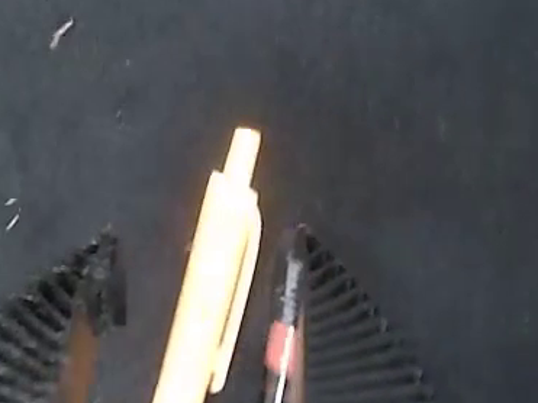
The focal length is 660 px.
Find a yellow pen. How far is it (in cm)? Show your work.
Location: (203, 322)
Opposite edges: (172, 321), (237, 338)
Apparent size = sqrt((237 - 172)**2 + (338 - 321)**2) = 67 px
True size ~ 1.6 cm
Depth = focal length * true size / apparent size = 660 * 1.6 / 67 = 15.8 cm
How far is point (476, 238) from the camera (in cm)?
14.6
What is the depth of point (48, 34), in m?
0.139
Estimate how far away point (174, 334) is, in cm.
14.9
